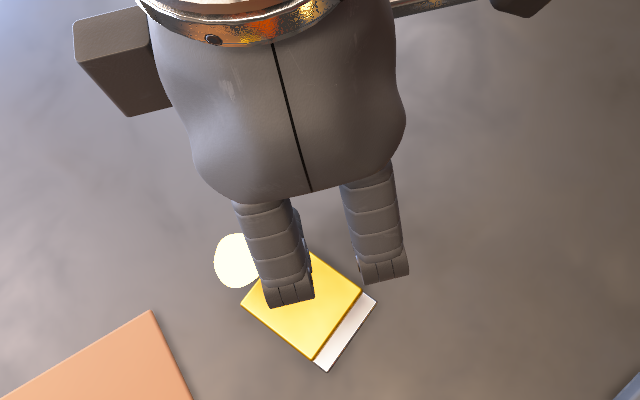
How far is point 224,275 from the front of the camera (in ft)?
0.923

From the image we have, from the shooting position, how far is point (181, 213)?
1.114 ft

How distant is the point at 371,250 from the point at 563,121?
0.699 ft

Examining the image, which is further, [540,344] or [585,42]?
[585,42]

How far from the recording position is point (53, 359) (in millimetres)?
316

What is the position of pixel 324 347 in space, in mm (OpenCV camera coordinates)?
(3, 84, 300)

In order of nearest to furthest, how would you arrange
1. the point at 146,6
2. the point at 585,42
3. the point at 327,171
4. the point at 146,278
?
the point at 146,6 → the point at 327,171 → the point at 146,278 → the point at 585,42

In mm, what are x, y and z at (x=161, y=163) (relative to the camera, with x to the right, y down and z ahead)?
(-106, -24, 353)

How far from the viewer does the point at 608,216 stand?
31.3 cm

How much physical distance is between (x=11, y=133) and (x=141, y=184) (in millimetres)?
108

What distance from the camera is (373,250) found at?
188mm

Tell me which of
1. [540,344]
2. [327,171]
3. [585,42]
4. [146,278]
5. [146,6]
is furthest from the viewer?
[585,42]

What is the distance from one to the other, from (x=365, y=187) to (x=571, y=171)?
0.207m

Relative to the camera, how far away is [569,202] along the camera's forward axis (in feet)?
1.045

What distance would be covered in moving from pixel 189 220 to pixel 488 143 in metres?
0.197

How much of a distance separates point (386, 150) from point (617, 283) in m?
0.218

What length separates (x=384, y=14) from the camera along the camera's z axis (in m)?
0.136

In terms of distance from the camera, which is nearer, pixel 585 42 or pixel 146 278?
pixel 146 278

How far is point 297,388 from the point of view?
29.7 cm

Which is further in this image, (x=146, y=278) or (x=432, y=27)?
(x=432, y=27)

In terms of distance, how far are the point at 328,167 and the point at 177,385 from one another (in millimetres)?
212

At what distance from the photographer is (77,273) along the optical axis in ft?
1.090

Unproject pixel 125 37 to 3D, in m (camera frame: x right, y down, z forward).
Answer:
(-0.052, -0.044, 0.141)
